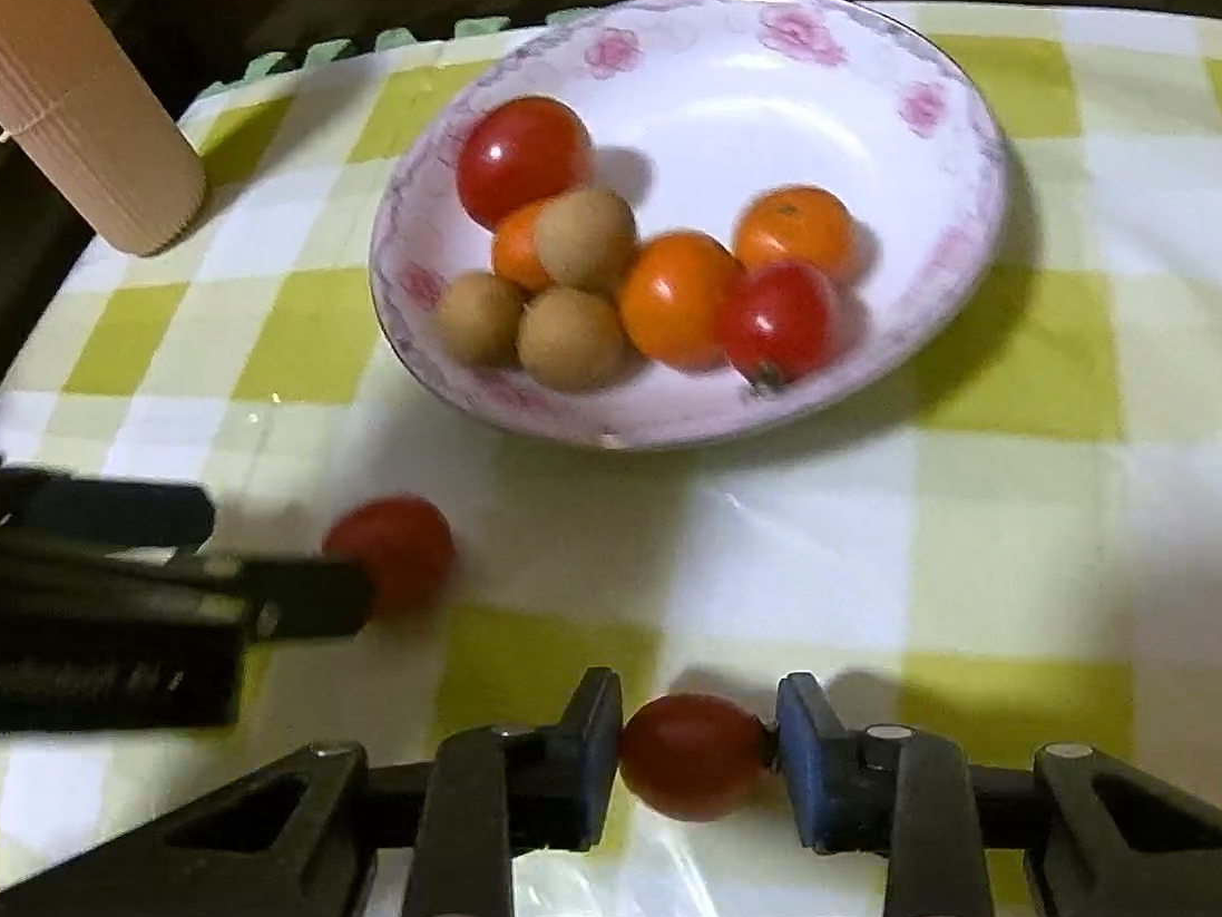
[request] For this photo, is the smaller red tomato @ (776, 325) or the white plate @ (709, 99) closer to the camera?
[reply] the smaller red tomato
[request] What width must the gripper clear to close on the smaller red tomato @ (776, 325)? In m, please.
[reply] roughly 0.028 m
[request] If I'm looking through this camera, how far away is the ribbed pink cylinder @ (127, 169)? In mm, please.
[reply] roughly 263 mm
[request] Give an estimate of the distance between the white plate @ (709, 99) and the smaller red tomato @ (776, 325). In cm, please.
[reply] roughly 12.6 cm
